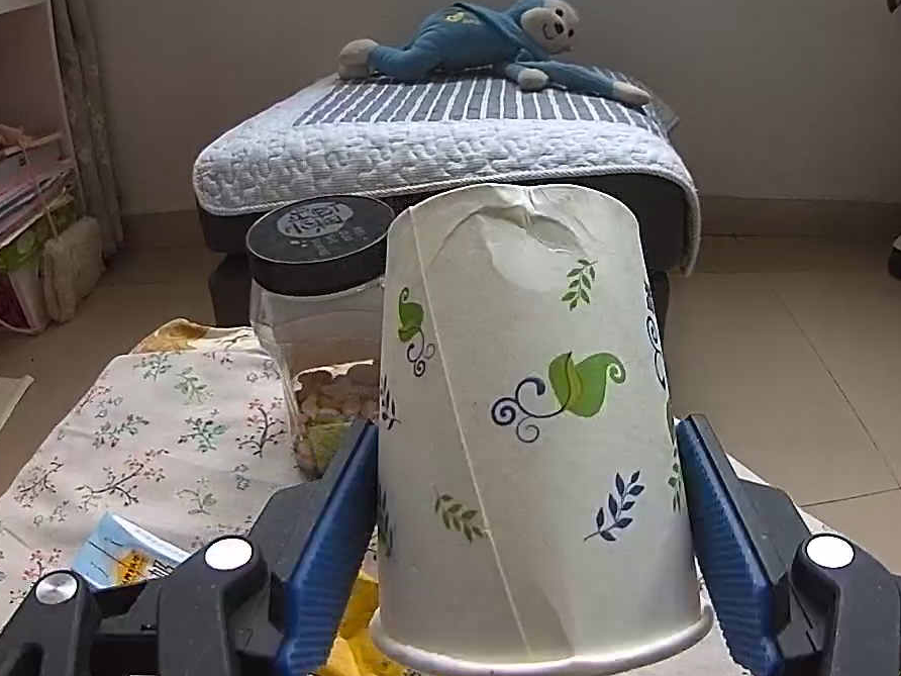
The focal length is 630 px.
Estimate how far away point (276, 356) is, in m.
0.35
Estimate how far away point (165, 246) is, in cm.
125.9
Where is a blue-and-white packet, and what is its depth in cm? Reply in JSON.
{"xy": [124, 545], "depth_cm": 28.1}
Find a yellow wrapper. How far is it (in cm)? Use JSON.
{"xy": [367, 662], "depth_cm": 26.6}
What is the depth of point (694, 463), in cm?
9.9
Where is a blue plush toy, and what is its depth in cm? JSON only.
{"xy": [472, 45], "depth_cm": 87.2}
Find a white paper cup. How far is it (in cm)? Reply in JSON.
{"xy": [533, 419], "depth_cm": 8.8}
